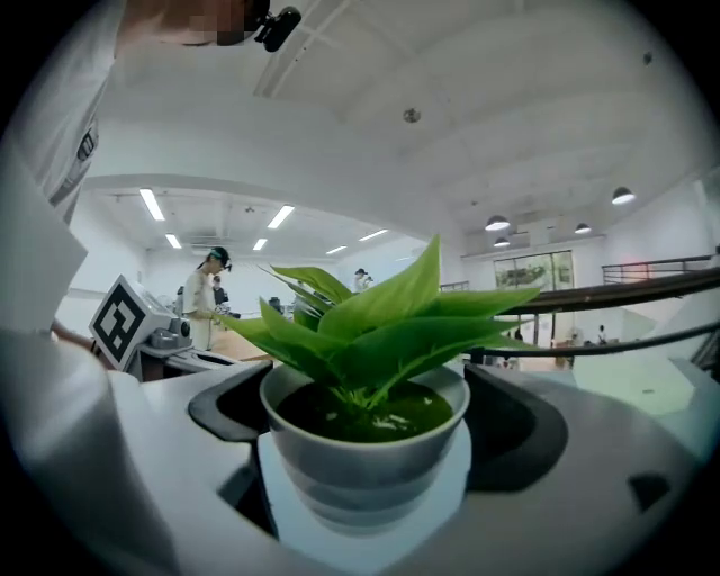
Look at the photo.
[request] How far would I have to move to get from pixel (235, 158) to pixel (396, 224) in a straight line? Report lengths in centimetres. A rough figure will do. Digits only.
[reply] 263
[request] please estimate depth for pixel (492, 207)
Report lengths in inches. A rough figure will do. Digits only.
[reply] 170
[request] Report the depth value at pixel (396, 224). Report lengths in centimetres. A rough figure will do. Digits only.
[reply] 305
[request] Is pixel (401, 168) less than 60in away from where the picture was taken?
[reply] No
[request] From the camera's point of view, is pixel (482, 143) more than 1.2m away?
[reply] Yes
